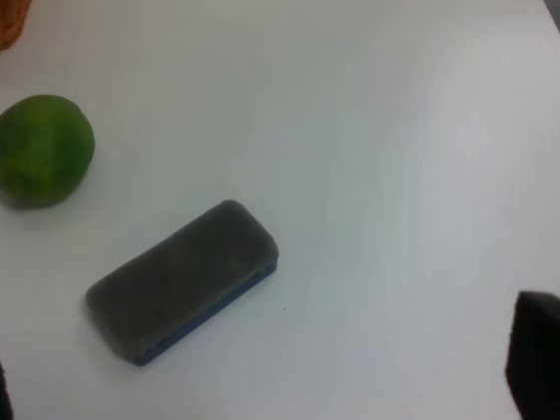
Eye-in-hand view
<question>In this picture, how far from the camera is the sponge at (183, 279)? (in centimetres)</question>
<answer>Around 31.1 cm</answer>
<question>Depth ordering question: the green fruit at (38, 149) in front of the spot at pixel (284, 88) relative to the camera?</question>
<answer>Yep</answer>
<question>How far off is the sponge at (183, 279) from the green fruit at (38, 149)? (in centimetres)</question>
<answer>Around 10.0 cm</answer>
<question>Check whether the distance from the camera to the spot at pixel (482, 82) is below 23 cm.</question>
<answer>Nope</answer>
